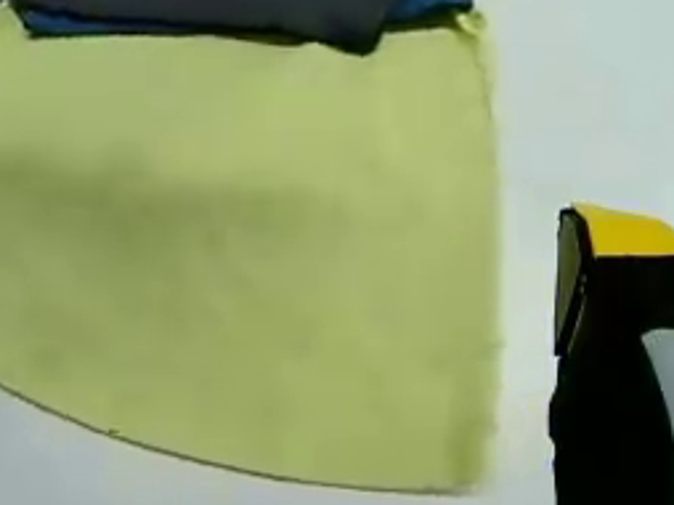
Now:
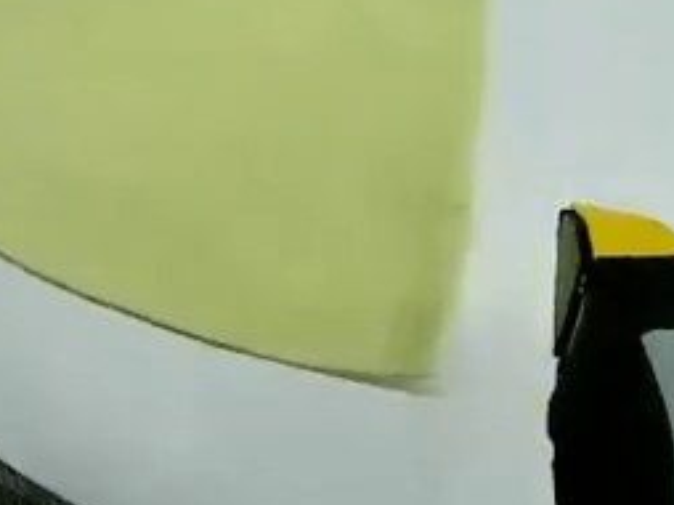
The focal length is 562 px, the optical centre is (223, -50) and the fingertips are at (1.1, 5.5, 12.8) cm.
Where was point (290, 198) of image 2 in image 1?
[322, 348]
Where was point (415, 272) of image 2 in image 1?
[442, 402]
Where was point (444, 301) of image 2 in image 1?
[471, 424]
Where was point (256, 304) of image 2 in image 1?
[286, 434]
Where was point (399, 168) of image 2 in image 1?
[422, 315]
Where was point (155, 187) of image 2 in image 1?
[188, 342]
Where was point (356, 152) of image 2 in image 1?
[384, 304]
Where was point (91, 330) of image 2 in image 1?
[114, 463]
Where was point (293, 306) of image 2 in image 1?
[321, 436]
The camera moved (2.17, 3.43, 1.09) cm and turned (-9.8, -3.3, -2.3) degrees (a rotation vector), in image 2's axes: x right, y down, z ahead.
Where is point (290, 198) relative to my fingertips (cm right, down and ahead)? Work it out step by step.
Same point in image 1: (322, 348)
Lens distortion: too large to triangulate
Depth ≈ 17.4 cm
Right of the camera ≈ 2.2 cm
Down from the camera ≈ 8.2 cm
Offset = (right, down, depth) - fingertips = (2.2, 8.2, 17.4) - (1.1, 5.5, 12.8) = (1.1, 2.7, 4.6) cm
Between the fingers? no
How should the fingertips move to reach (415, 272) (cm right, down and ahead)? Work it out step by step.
Same point in image 1: (442, 402)
Lens distortion: too large to triangulate
Depth ≈ 14.3 cm
Right of the camera ≈ 5.8 cm
Down from the camera ≈ 9.7 cm
Offset = (right, down, depth) - fingertips = (5.8, 9.7, 14.3) - (1.1, 5.5, 12.8) = (4.7, 4.2, 1.5) cm
Between the fingers? no
